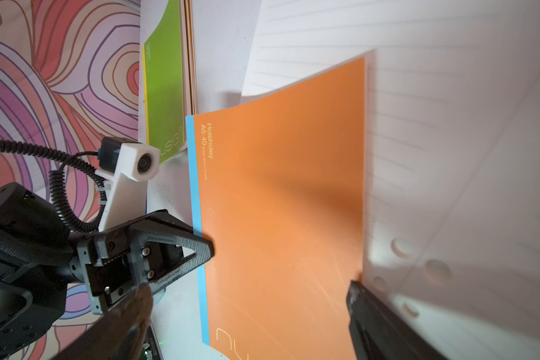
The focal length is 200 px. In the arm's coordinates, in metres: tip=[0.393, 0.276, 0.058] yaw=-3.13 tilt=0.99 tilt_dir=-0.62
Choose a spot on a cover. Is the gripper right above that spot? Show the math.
Cover: pixel (279, 201)
Where the gripper would land: (307, 273)
Offset right in the picture: about -0.020 m
Offset up in the picture: about 0.038 m
Picture right, in the arm's axes = (cos(yaw), sin(yaw)) = (cos(-3.13), sin(-3.13)) = (-1.000, -0.012)
Picture up, in the arm's axes = (-sin(yaw), cos(yaw)) = (0.012, -1.000)
Move = offset right * picture right + offset up * picture up = -0.020 * (-1.000, -0.012) + 0.038 * (0.012, -1.000) = (0.020, -0.038) m
New position = tip + move = (0.393, 0.276) + (0.020, -0.038) = (0.413, 0.238) m
Length of the move = sqrt(0.020^2 + (-0.038)^2) = 0.043 m
Lined up (within 0.02 m)? 0.043 >= 0.02, so no
